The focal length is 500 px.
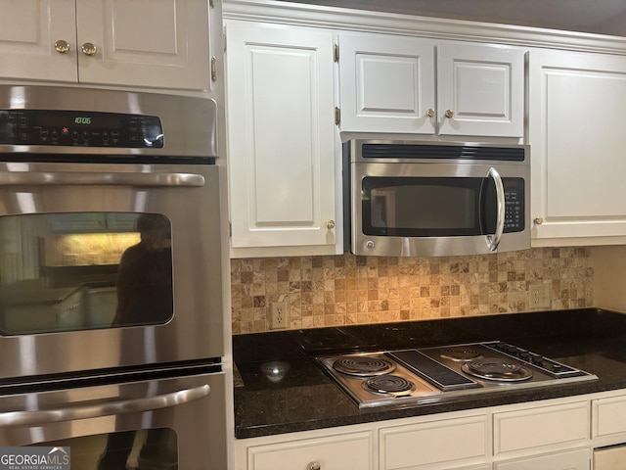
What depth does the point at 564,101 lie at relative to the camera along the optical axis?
199 centimetres

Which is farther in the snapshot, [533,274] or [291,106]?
[533,274]

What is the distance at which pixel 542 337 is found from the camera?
2.38 metres

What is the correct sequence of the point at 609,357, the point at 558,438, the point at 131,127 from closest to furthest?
1. the point at 131,127
2. the point at 558,438
3. the point at 609,357

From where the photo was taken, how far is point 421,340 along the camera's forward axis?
2.21 metres

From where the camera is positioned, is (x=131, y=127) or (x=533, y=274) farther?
(x=533, y=274)

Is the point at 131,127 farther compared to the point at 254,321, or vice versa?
the point at 254,321

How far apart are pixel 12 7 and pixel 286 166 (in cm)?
88

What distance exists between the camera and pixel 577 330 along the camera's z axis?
243 cm

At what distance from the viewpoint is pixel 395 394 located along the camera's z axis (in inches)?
62.9

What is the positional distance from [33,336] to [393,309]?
1.43 meters

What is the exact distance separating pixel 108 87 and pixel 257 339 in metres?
1.14

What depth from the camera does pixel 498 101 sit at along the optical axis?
191 cm

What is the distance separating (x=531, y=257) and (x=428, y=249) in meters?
0.87

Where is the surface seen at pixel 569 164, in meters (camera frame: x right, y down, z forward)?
(1.03, -0.28, 2.01)

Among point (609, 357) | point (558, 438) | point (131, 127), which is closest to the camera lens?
point (131, 127)

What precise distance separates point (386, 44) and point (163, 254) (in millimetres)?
1102

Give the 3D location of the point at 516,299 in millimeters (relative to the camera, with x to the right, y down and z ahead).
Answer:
(967, 304, 2369)

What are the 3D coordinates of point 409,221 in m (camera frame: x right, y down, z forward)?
(0.34, -0.05, 1.78)

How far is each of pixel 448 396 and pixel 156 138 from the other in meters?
1.18

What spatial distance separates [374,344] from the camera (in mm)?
2156

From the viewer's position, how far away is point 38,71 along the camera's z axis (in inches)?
49.3

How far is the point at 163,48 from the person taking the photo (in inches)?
52.2
